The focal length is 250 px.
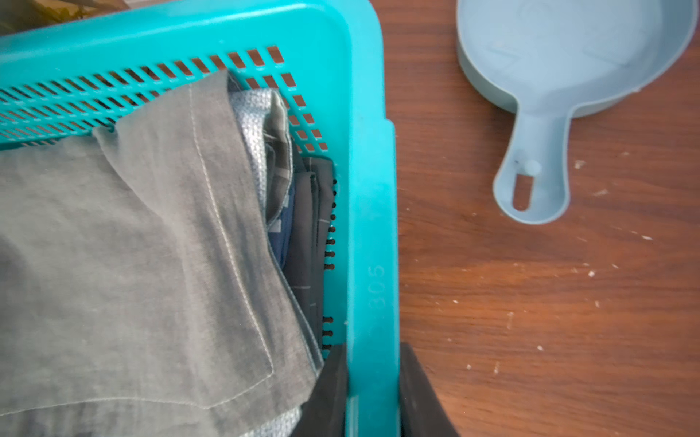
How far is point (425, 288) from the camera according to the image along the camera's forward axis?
177 mm

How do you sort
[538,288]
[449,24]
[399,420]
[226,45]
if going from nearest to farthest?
[399,420] < [226,45] < [538,288] < [449,24]

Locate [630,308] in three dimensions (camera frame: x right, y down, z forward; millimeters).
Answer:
(177, 53, 155)

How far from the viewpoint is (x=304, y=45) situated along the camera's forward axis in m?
0.122

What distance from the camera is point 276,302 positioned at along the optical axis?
12.4 cm

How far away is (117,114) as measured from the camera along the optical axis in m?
0.158

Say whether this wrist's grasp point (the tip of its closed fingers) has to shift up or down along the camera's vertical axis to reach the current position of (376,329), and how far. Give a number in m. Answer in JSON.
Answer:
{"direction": "up", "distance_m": 0.020}

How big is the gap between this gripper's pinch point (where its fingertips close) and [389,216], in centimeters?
5.4

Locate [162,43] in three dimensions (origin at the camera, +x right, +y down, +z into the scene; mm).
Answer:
(-96, -82, 122)

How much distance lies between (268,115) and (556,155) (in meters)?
0.176

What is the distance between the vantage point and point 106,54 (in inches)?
4.93

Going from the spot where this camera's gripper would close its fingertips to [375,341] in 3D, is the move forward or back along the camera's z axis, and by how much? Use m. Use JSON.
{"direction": "back", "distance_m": 0.023}

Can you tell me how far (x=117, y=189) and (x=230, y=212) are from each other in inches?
3.52

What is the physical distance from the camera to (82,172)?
15.8cm

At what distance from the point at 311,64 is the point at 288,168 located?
5.4cm

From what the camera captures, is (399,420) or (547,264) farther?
(547,264)

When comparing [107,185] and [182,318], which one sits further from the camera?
[107,185]

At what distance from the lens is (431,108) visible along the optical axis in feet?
0.642

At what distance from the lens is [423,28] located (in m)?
0.209

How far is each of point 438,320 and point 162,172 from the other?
19.2 centimetres

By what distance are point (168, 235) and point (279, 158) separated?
7.6 cm

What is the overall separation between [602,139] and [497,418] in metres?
0.192

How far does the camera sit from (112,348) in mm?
141

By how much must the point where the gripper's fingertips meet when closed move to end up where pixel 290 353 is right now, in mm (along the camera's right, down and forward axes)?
(-32, 11, 26)

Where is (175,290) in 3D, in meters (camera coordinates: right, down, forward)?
(-0.100, 0.037, 0.137)

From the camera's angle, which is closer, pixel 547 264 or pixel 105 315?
pixel 105 315

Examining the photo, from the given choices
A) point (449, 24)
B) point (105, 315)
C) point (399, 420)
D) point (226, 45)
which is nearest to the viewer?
point (399, 420)
